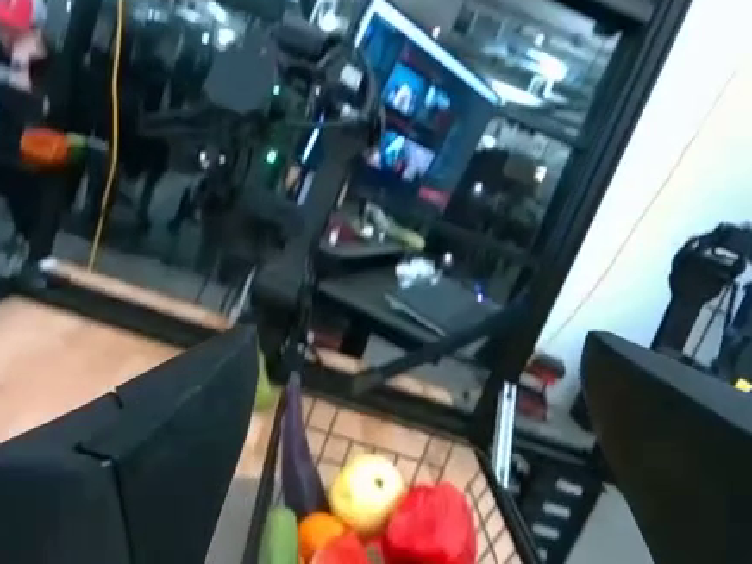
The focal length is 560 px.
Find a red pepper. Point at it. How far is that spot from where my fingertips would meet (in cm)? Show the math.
Where the fingertips would meet: at (424, 356), depth: about 11.0 cm
Red pepper: at (430, 526), depth: about 47.8 cm
Ahead = object depth - fingertip depth = 47.8 - 11.0 = 36.8 cm
Right of the fingertips: about 4.0 cm
Down from the fingertips: about 21.2 cm
Total distance = sqrt(ahead^2 + right^2 + down^2) = sqrt(36.8^2 + 4.0^2 + 21.2^2) = 42.7 cm
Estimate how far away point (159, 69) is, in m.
2.883
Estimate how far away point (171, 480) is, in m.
0.071
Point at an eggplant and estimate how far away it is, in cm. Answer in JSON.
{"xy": [304, 492], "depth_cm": 51.9}
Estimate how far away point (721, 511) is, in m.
0.070
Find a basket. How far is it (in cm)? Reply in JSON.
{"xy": [433, 457], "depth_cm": 78.7}
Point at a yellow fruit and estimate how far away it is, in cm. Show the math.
Pixel: (369, 485)
Opposite edges: (345, 523), (388, 460)
Size in the image = sqrt((388 - 345)^2 + (523 - 460)^2) = 76 px
True size: about 6.9 cm
Depth = focal length * true size / size in the image = 560 * 6.9 / 76 = 50.8 cm
